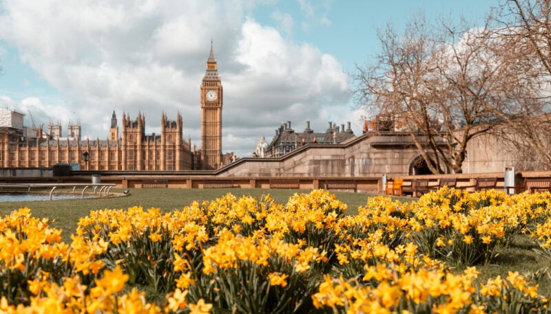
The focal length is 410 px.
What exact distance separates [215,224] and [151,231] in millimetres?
2216

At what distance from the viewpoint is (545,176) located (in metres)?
12.8

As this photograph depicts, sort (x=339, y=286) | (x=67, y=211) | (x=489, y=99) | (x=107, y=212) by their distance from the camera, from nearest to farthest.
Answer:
1. (x=339, y=286)
2. (x=107, y=212)
3. (x=67, y=211)
4. (x=489, y=99)

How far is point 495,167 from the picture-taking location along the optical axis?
2166cm

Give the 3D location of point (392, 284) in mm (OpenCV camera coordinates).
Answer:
(572, 628, 2029)

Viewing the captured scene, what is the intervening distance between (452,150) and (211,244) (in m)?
17.0

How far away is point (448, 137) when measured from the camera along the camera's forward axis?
19422 mm

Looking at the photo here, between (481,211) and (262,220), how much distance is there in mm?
3078

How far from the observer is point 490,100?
55.7ft

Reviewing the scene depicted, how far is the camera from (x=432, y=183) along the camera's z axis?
59.1 feet

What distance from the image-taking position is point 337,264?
4.51 m

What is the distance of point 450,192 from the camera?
932 centimetres

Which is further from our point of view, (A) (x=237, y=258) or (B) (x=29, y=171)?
(B) (x=29, y=171)

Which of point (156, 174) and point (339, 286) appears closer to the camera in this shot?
point (339, 286)

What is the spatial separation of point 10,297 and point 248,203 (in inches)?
145

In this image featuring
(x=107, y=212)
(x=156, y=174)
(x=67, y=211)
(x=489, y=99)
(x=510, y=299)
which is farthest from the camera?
(x=156, y=174)

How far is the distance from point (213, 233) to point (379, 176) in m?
19.7

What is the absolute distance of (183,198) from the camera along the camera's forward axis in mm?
13578

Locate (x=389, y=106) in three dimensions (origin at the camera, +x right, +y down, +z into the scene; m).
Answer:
(5.25, -2.31, 19.06)

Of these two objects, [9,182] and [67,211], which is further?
[9,182]

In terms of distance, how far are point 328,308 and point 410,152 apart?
76.4 ft

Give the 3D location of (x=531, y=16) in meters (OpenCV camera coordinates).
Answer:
(6.80, -3.75, 11.00)

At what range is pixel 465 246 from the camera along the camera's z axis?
4.73 m
